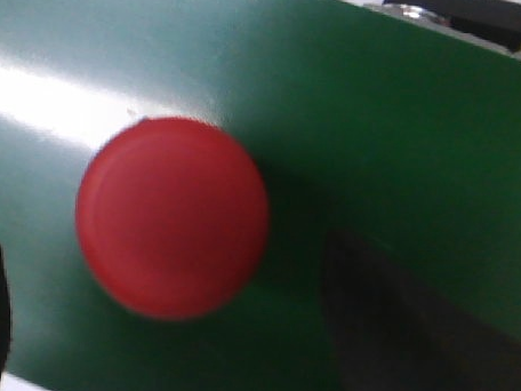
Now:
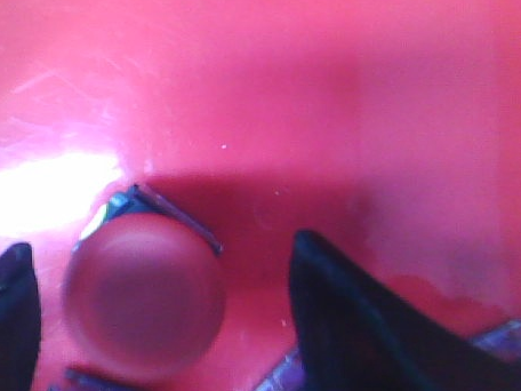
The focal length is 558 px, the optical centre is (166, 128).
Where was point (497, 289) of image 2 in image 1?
out of view
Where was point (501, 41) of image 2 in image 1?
out of view
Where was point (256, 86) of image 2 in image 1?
out of view
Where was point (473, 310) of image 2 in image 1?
out of view
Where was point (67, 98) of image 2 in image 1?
out of view
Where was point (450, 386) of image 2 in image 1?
on the gripper
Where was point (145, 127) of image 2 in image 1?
out of view
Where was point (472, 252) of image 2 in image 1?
out of view
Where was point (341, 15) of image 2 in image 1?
out of view
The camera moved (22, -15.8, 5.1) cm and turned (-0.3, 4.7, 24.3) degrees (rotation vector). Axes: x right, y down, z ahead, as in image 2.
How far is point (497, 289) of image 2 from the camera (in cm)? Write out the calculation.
Match in image 1: out of view, so can't triangulate
Estimated depth ≈ 20.2 cm
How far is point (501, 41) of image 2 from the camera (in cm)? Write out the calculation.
Match in image 1: out of view, so can't triangulate
Estimated depth ≈ 20.6 cm
